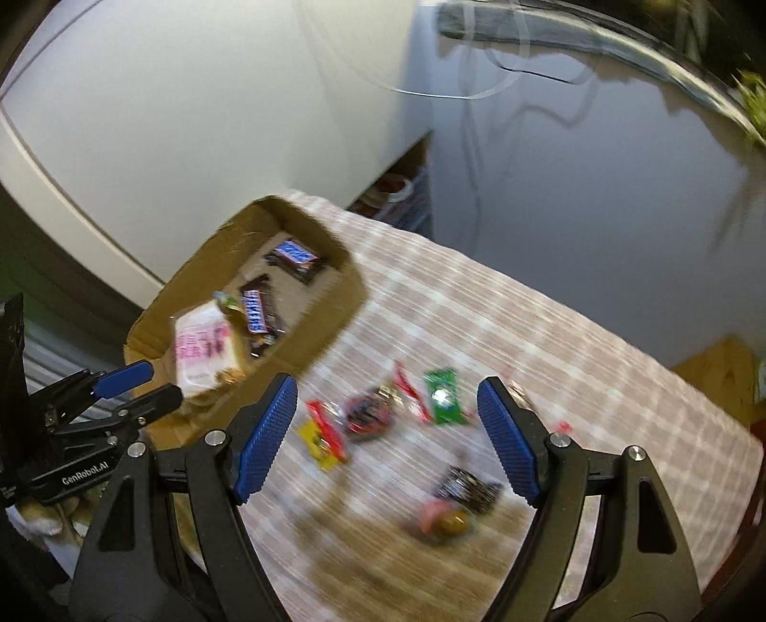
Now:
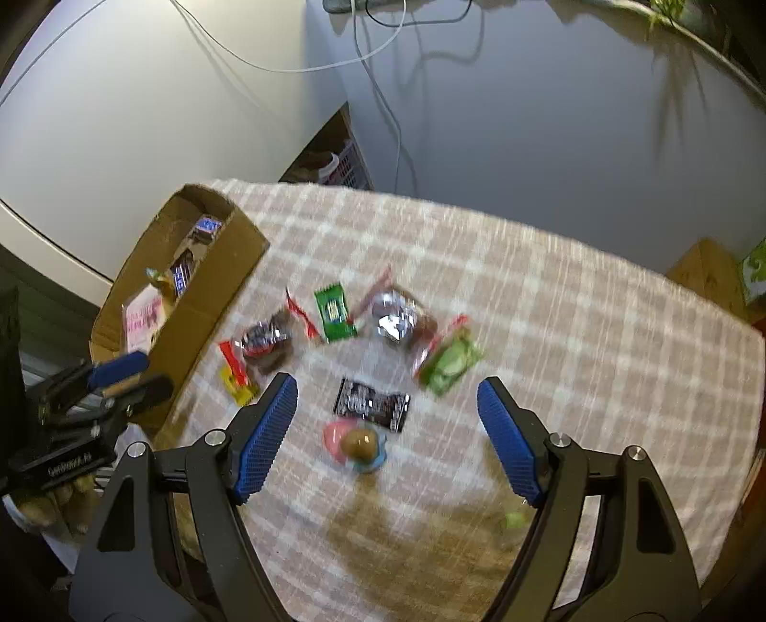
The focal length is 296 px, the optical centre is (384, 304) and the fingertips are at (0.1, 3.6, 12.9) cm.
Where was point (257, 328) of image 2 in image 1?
[365, 403]
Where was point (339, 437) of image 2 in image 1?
[434, 515]
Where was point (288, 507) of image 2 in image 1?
[362, 568]
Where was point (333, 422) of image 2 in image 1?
[428, 501]
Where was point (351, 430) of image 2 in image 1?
[444, 510]
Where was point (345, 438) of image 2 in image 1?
[440, 517]
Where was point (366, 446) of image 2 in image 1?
[455, 524]
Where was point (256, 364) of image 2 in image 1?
[355, 437]
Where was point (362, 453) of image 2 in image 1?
[450, 529]
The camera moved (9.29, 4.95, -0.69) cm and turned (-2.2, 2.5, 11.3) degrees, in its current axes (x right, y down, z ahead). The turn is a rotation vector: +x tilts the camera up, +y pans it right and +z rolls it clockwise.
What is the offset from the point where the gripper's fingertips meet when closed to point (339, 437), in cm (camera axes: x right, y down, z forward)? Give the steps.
Match in image 1: (434, 515)
Lens distortion: too large to triangulate
Estimated depth: about 19.7 cm
Right of the camera: about -3.2 cm
Down from the camera: about 9.6 cm
Offset = (right, down, depth) - fingertips = (-3.2, 9.6, 19.7) - (0.1, 3.6, 12.9) = (-3.3, 6.0, 6.8) cm
If I closed now, would that point be between the fingertips? no
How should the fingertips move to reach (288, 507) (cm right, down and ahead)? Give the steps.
Match in image 1: (362, 568)
Lens distortion: too large to triangulate
Estimated depth: about 18.7 cm
Right of the camera: about -7.6 cm
Down from the camera: about 16.3 cm
Offset = (right, down, depth) - fingertips = (-7.6, 16.3, 18.7) - (0.1, 3.6, 12.9) = (-7.7, 12.7, 5.8) cm
If I closed now, would that point be between the fingertips? no
